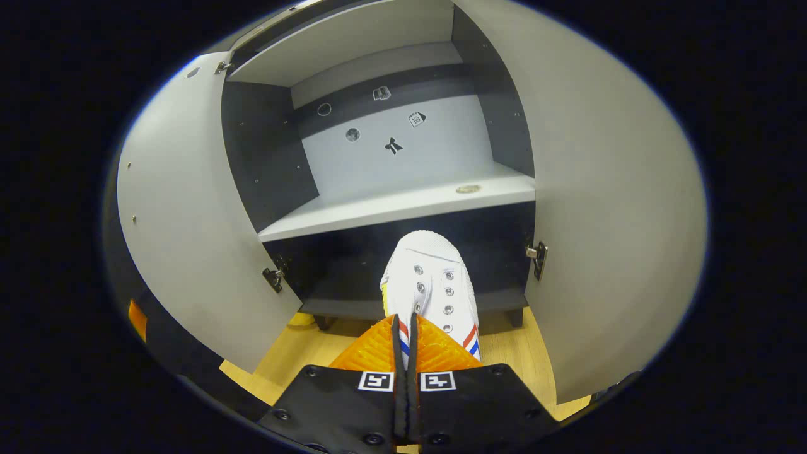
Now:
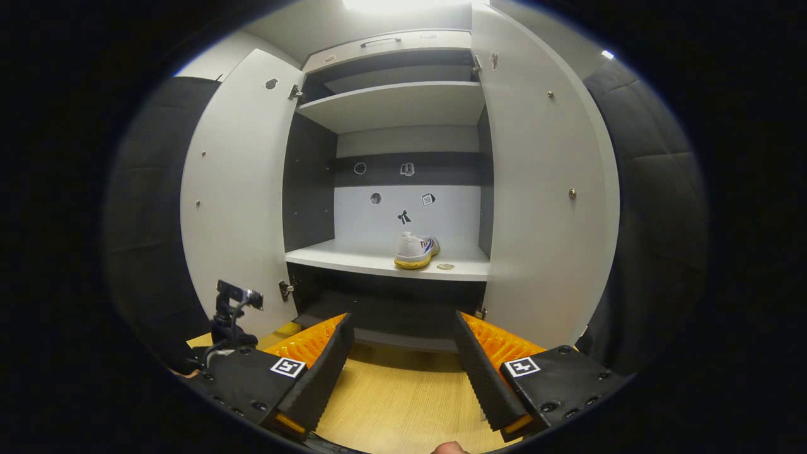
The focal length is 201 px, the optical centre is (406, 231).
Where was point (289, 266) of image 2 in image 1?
[268, 247]
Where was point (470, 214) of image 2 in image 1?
[474, 128]
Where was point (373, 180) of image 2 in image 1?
[343, 116]
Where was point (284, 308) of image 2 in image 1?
[281, 300]
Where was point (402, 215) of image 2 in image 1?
[390, 144]
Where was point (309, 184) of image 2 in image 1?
[269, 146]
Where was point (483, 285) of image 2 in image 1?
[530, 206]
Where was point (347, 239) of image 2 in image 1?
[334, 189]
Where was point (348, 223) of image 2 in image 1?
[329, 171]
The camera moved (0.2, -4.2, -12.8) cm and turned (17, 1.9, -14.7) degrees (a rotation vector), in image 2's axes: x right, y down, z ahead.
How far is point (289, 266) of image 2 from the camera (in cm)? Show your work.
Match in image 1: (268, 247)
Lens distortion: too large to triangulate
Depth ≈ 43.2 cm
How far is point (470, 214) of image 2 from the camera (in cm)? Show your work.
Match in image 1: (474, 128)
Lens distortion: too large to triangulate
Depth ≈ 59.6 cm
